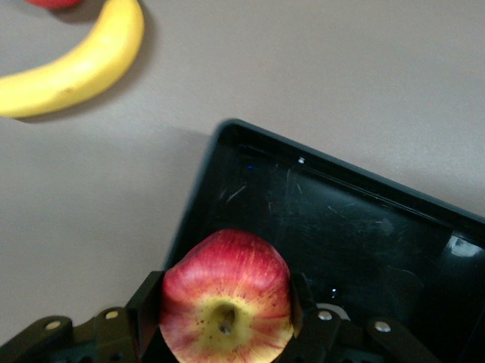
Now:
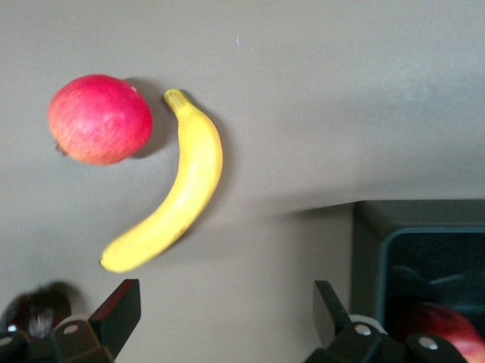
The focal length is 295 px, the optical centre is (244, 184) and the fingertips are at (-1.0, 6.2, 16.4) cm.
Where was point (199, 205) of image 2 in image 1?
[94, 73]
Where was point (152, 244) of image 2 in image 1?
[34, 94]
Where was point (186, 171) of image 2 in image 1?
[95, 37]
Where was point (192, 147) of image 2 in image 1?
[109, 18]
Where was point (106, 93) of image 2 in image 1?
out of view
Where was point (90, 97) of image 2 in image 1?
out of view
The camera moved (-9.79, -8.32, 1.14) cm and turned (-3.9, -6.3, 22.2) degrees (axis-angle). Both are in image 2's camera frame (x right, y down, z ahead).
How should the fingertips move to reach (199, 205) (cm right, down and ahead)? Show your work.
In image 1: (94, 73)
Lens distortion: small
With the camera's turn undone = (94, 73) rotated by (3.9, 6.3, -22.2) degrees = (97, 114)
Disparity in x = 97 - 199 = -102 px
Pixels from centre = 97 - 244 = -147 px
Depth = (focal length * move right - pixels from centre * move ahead) / disparity = (295 * (-9.79) - (-147) * 1.14) / (-102) = (-2888.05 - (-167.58)) / (-102) = -2720.47 / (-102) = 26.7 cm
Right of the camera = (x - centre x) * depth / focal length = (199 - 244) * 26.7 / 295 = -4.1 cm
Down from the camera = (y - centre y) * depth / focal length = (205 - 184) * 26.7 / 295 = 1.9 cm
From the fingertips = (right, down, depth) - fingertips = (-4.1, 1.9, 26.7) - (-1.0, 6.2, 16.4) = (-3.1, -4.3, 10.3) cm
Between the fingers? no
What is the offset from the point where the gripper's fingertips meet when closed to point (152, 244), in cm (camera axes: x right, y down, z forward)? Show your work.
In image 1: (34, 94)
Lens distortion: small
With the camera's turn undone = (34, 94) rotated by (3.9, 6.3, -22.2) degrees = (56, 155)
Disparity in x = 56 - 152 = -96 px
Pixels from centre = 56 - 244 = -188 px
Depth = (focal length * move right - pixels from centre * move ahead) / disparity = (295 * (-9.79) - (-188) * 1.14) / (-96) = (-2888.05 - (-214.32)) / (-96) = -2673.73 / (-96) = 27.9 cm
Right of the camera = (x - centre x) * depth / focal length = (152 - 244) * 27.9 / 295 = -8.7 cm
Down from the camera = (y - centre y) * depth / focal length = (244 - 184) * 27.9 / 295 = 5.7 cm
From the fingertips = (right, down, depth) - fingertips = (-8.7, 5.7, 27.9) - (-1.0, 6.2, 16.4) = (-7.7, -0.5, 11.5) cm
Between the fingers? no
